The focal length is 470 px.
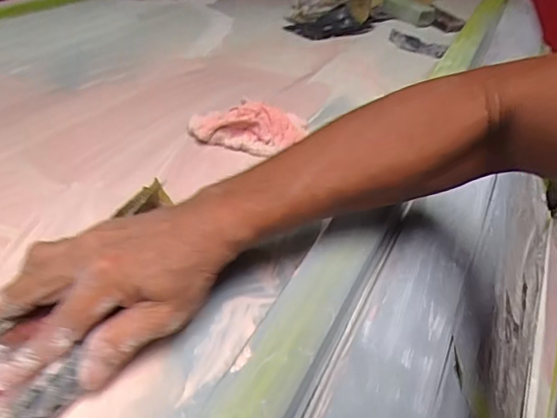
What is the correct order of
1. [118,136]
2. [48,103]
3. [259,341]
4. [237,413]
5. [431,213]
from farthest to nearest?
[48,103] > [118,136] > [431,213] > [259,341] > [237,413]

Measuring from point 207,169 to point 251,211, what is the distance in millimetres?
214

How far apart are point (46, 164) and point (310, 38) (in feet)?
1.817

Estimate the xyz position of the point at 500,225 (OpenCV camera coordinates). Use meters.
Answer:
(0.252, 0.021, 0.553)

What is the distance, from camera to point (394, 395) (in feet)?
1.015

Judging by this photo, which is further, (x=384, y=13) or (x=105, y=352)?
(x=384, y=13)

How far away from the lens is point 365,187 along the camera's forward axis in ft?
1.098

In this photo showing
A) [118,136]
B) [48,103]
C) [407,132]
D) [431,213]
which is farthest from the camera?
[48,103]

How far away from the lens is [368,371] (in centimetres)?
31.7

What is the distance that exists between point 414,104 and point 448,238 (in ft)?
0.567

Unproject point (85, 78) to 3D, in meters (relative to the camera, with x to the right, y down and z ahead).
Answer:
(-0.273, -0.180, 0.677)

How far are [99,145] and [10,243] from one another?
176 mm

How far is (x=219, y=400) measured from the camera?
0.841 feet

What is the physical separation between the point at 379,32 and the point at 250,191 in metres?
0.723

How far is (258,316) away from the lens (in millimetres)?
348

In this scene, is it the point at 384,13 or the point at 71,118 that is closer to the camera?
the point at 71,118

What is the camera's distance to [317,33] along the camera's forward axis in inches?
35.59

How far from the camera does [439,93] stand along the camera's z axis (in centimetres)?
33.7

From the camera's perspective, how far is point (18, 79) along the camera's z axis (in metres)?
0.669

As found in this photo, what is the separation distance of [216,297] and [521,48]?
1.071 metres

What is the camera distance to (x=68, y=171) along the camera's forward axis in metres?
0.476

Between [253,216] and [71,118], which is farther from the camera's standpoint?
[71,118]

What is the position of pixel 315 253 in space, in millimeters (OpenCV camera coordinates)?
(28, 35, 365)
